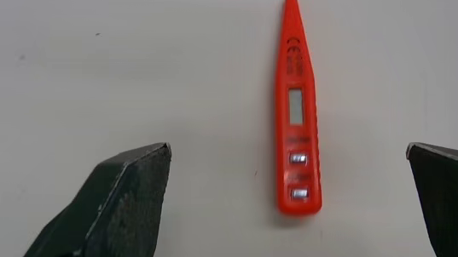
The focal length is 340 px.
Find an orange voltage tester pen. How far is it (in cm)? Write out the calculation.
Position in the image: (298, 163)
Edges: (275, 95), (314, 93)
Apparent size = √((314 - 275)² + (95 - 93)²) = 39 px
True size ≈ 1.7 cm
Distance = focal length · true size / apparent size = 340 · 1.7 / 39 = 14.8 cm
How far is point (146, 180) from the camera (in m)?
0.079
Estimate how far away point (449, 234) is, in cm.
7.8
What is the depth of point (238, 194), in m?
0.137
